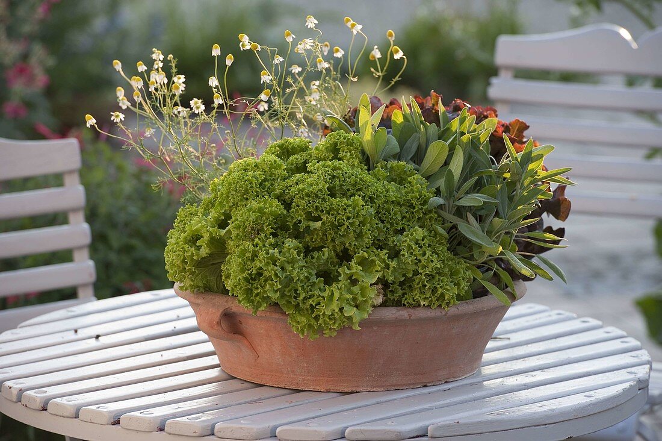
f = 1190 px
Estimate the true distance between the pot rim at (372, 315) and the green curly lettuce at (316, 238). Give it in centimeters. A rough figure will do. 11 centimeters.
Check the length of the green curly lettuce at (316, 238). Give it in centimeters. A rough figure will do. 35 centimeters.
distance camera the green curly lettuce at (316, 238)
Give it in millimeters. 1389 millimeters.
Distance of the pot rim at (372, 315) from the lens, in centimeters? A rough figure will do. 139 centimeters.
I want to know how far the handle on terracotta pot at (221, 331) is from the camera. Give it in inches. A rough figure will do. 57 inches.
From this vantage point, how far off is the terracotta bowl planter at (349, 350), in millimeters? 1417 millimeters.
